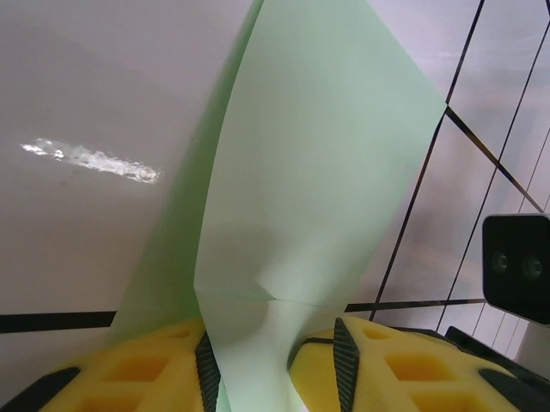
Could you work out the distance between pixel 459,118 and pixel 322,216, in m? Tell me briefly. The direct distance between pixel 459,118 and pixel 322,216 works out to 0.103 m.
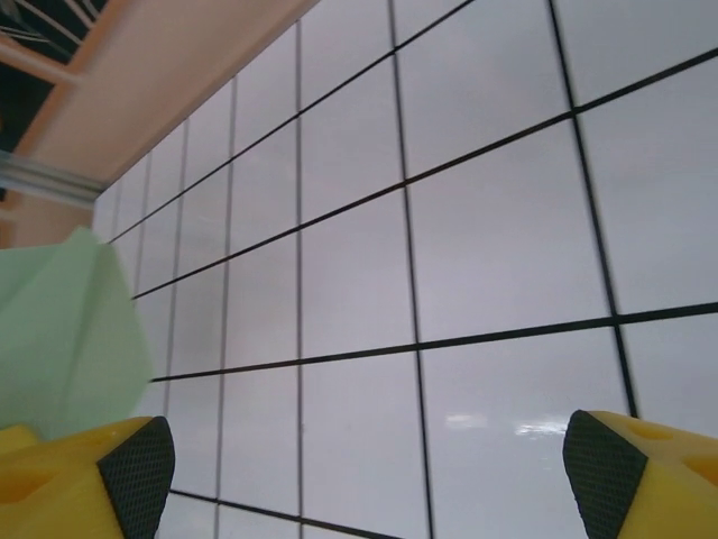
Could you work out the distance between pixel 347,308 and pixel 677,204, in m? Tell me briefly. The direct distance between pixel 347,308 and pixel 677,204 works out to 0.182 m.
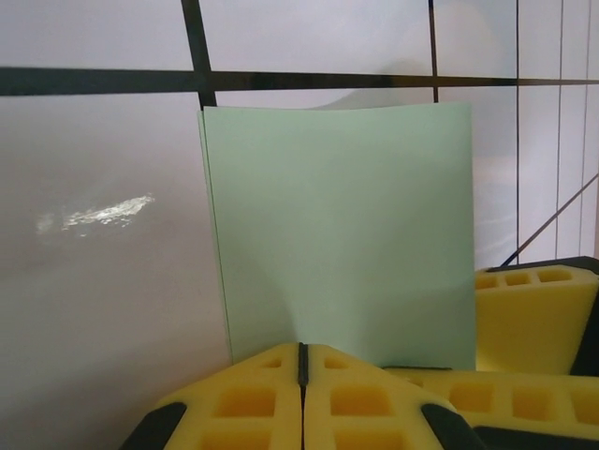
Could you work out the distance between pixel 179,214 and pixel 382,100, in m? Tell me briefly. The direct distance between pixel 179,214 and pixel 382,100 works out to 0.077 m.
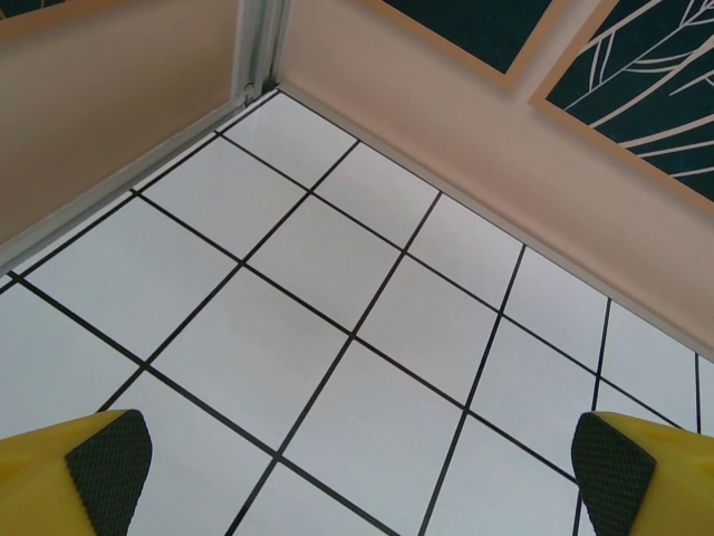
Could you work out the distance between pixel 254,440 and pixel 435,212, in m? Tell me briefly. The direct distance between pixel 254,440 and pixel 435,212 works out to 0.268 m.
